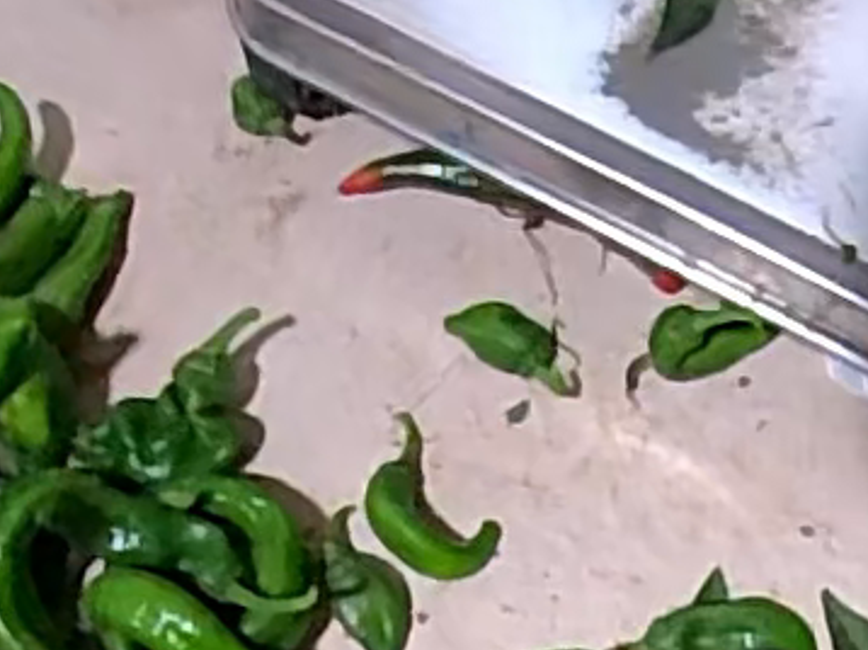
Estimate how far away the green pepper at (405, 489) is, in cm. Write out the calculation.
Edges: (397, 416), (499, 542)
Actual size ≈ 5.4 cm
Size in the image = √((499 − 397)² + (542 − 416)²) = 162 px
Focal length ≈ 1390 px
Depth = focal length × actual size / size in the image = 1390 × 5.4 / 162 = 46.3 cm
